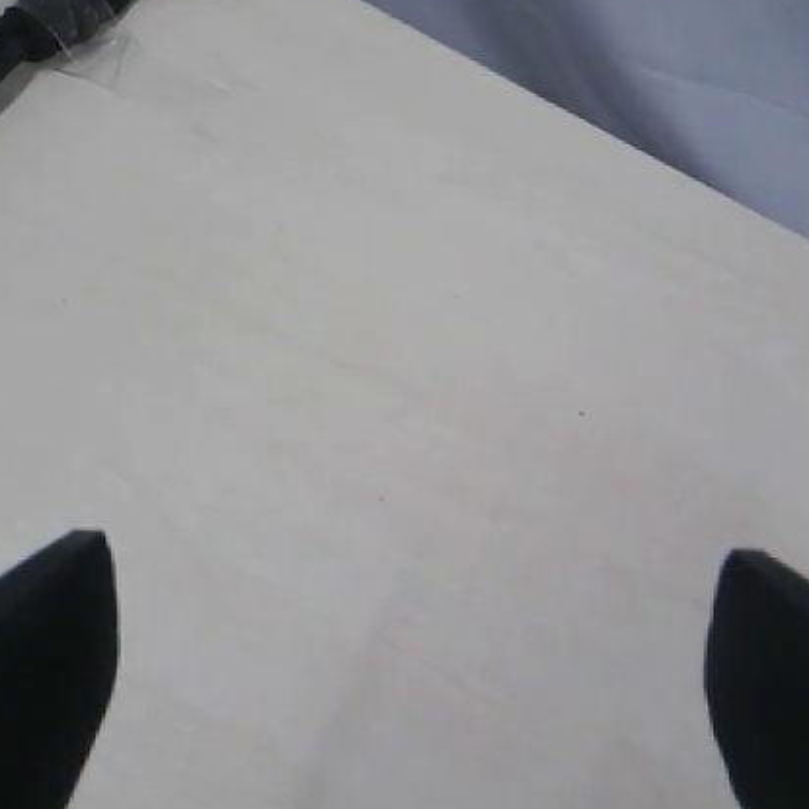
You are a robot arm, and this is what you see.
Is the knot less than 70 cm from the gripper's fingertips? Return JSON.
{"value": true}
